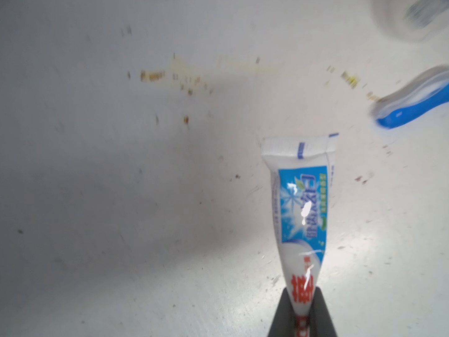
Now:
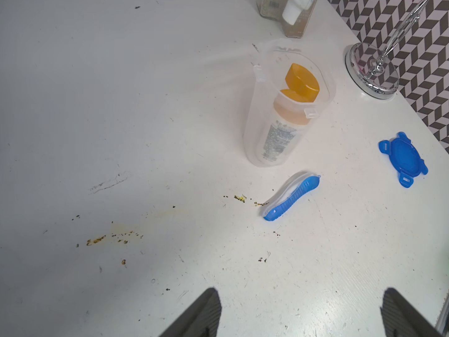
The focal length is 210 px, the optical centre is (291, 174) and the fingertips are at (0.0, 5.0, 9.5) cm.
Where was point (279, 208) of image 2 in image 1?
[405, 113]
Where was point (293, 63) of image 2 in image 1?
out of view
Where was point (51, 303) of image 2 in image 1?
[98, 144]
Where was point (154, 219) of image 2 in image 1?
[230, 70]
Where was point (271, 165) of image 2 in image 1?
[407, 38]
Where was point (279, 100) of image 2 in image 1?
out of view
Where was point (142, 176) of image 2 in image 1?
out of view
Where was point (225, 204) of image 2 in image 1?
[327, 81]
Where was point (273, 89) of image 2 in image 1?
out of view
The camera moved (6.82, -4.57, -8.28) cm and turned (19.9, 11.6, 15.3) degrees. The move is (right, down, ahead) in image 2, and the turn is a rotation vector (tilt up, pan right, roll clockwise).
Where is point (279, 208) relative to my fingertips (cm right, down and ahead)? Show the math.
In image 1: (405, 113)
Lens distortion: small
Without the rotation = (405, 113) rotated by (-19.9, -11.6, -15.3) degrees = (342, 170)
Parallax in x = 342 - 279 = 63 px
Pixels from centre = 342 - 291 = 51 px
Depth = (focal length × move right - pixels from centre × move ahead) / parallax = (210 × 6.82 - 51 × (-8.28)) / 63 = (1432.2 - (-422.28)) / 63 = 1854.48 / 63 = 29.4 cm
Right of the camera ≈ -1.7 cm
Down from the camera ≈ 4.5 cm
Offset = (right, down, depth) - fingertips = (-1.7, 4.5, 29.4) - (0.0, 5.0, 9.5) = (-1.7, -0.5, 19.9) cm
Would the fingertips close on that exact spot? no
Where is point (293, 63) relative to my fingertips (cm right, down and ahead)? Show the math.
In image 1: out of view, so can't triangulate
Estimated depth ≈ 22.9 cm
Right of the camera ≈ 0.3 cm
Down from the camera ≈ -11.4 cm
Offset = (right, down, depth) - fingertips = (0.3, -11.4, 22.9) - (0.0, 5.0, 9.5) = (0.3, -16.4, 13.4) cm
Would the fingertips close on that exact spot? no
